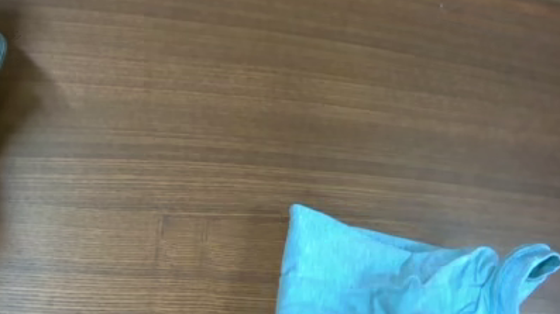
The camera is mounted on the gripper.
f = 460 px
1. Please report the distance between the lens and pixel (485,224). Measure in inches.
17.4
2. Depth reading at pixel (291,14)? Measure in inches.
18.0
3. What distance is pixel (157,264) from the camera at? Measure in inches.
13.7
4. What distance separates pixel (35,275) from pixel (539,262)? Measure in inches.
14.7
